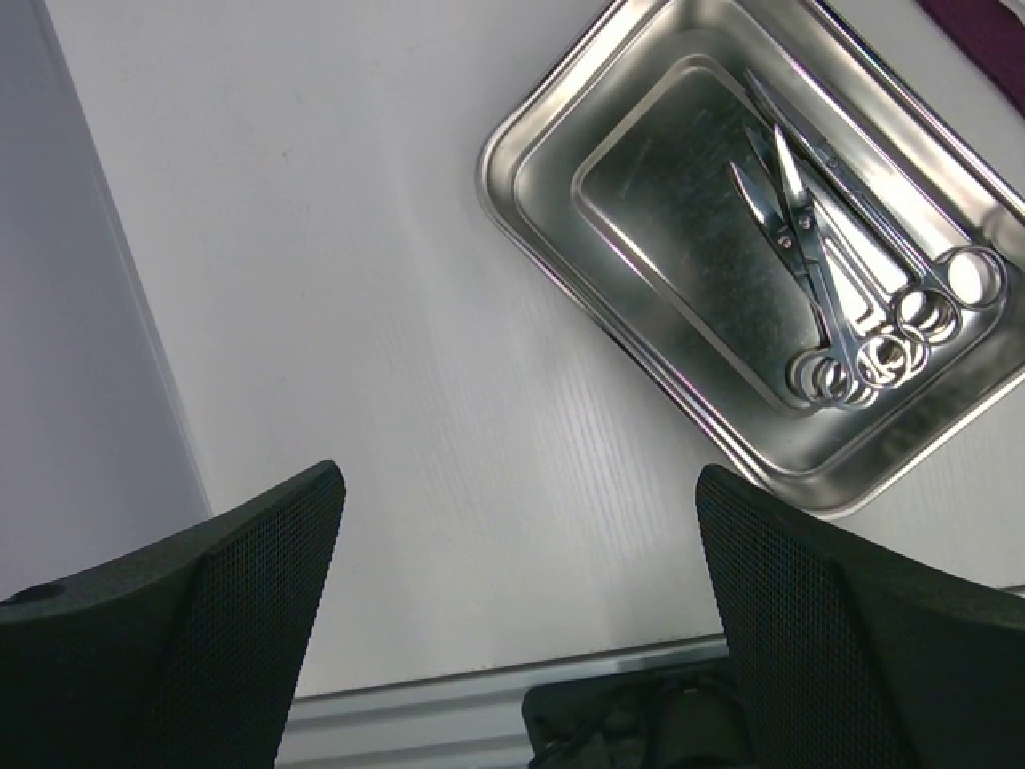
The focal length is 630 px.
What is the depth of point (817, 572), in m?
0.089
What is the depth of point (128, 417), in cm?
39.0
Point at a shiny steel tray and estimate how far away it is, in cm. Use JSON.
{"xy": [606, 180], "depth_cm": 31.6}
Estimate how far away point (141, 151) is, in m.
0.362
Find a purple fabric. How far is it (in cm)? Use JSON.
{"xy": [987, 31], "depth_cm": 27.4}
